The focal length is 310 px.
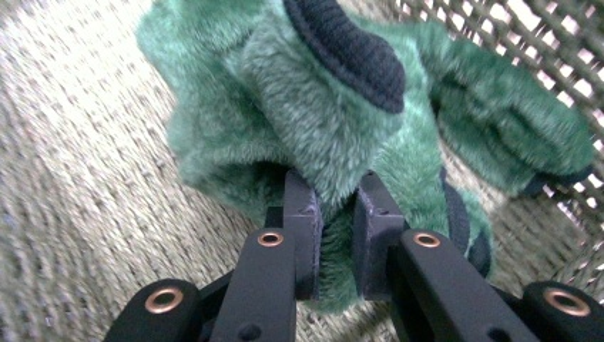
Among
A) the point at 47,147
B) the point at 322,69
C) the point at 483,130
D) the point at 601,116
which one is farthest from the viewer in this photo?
the point at 47,147

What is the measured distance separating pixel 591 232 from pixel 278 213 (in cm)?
20.2

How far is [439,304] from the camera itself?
0.053 m

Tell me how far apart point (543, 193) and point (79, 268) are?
274 millimetres

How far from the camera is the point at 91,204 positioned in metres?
0.188

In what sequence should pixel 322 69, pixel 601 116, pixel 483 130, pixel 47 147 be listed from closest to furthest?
pixel 322 69, pixel 601 116, pixel 483 130, pixel 47 147

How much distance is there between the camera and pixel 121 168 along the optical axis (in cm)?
19.4

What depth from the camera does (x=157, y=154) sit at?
0.197 meters

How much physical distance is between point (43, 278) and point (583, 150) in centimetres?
27.0

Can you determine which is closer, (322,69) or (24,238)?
(322,69)

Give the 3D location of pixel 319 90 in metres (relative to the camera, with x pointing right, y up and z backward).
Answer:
(0.005, 0.023, -0.088)

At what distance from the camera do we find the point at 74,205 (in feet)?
0.616

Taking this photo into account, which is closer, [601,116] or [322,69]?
[322,69]

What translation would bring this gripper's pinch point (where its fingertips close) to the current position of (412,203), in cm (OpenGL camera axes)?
(3.2, -0.6, -0.5)

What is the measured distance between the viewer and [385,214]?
77mm

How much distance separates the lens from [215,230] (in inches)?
7.31

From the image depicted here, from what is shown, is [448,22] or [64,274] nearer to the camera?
[64,274]

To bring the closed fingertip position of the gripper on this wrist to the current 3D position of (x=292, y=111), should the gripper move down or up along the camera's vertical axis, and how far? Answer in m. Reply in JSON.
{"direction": "up", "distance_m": 0.024}

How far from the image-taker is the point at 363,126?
90mm

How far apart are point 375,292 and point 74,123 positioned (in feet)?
0.710

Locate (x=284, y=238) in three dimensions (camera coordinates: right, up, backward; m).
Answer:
(-0.004, -0.016, -0.071)

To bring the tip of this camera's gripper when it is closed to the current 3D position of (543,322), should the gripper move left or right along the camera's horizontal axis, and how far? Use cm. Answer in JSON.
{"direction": "right", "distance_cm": 3.0}

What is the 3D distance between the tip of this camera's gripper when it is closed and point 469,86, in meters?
0.107

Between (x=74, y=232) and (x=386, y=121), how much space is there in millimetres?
187

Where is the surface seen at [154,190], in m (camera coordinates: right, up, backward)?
(-0.091, -0.012, -0.191)

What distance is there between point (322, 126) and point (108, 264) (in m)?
0.164

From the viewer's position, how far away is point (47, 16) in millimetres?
221
